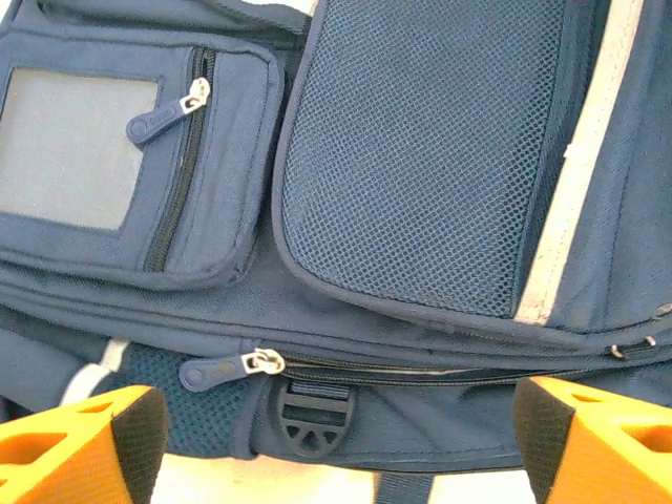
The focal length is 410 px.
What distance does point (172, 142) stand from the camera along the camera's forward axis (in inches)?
7.39

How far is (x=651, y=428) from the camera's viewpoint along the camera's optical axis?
70mm

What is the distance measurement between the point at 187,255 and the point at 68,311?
0.064 metres

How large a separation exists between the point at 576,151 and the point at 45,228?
0.221 meters

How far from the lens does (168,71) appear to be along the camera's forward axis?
0.623ft

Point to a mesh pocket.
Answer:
(420,158)

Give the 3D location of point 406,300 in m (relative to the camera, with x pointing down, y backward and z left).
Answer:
(0.017, -0.136, -0.025)

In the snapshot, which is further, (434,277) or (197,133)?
(197,133)

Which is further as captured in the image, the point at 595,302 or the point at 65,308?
the point at 65,308

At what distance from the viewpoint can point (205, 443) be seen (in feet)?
0.521

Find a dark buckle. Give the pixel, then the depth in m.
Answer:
[312, 415], 0.163 m

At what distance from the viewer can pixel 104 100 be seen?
20.0cm

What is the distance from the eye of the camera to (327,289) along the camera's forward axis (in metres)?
0.145

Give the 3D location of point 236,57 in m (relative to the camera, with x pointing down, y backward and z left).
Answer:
(-0.088, -0.186, 0.043)

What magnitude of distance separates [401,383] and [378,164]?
8.4 centimetres

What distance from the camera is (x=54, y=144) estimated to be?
20.2 centimetres

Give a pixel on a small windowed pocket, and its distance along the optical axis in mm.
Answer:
[79,147], 199 mm

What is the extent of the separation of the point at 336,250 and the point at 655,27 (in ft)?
0.428

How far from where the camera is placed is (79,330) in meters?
0.185

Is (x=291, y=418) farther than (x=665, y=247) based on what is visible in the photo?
Yes
